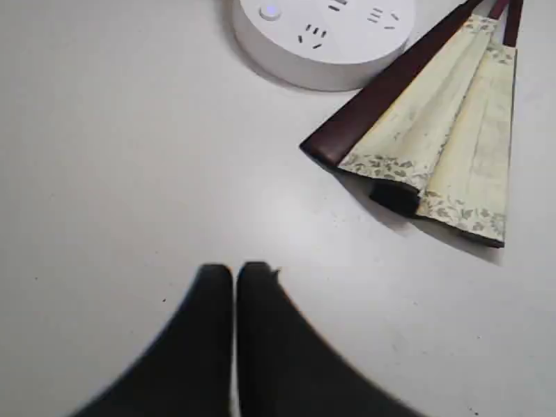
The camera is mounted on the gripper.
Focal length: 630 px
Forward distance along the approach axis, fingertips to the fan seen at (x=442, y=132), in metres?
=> ~0.319 m
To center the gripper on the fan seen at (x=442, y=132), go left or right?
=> Right
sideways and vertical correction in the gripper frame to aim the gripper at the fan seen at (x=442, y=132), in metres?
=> 0.155 m to the right / 0.066 m down
